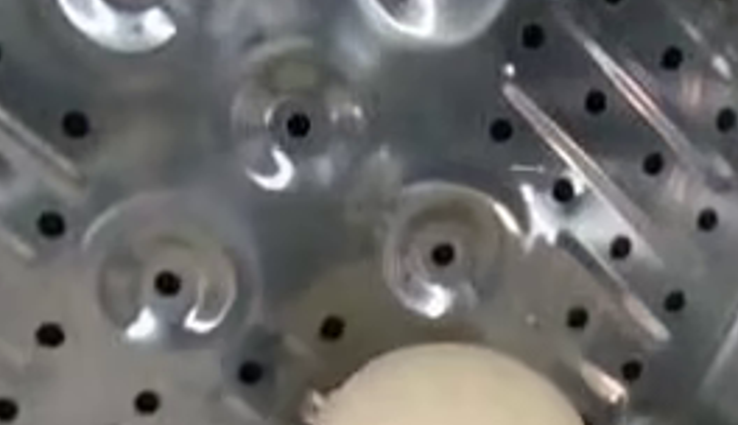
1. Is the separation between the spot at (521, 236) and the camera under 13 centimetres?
No
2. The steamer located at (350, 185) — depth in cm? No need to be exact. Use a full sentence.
The distance between the lens and the steamer located at (350, 185) is 24 centimetres.
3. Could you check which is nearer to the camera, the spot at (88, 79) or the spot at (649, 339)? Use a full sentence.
Of the spot at (649, 339) and the spot at (88, 79), the one nearer the lens is the spot at (88, 79).
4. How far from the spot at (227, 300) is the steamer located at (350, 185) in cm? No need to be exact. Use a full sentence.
The real-world distance between the steamer located at (350, 185) and the spot at (227, 300) is approximately 4 centimetres.
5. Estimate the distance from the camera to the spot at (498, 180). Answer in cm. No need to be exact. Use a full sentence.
Relative to the camera, the spot at (498, 180) sits at a depth of 24 centimetres.
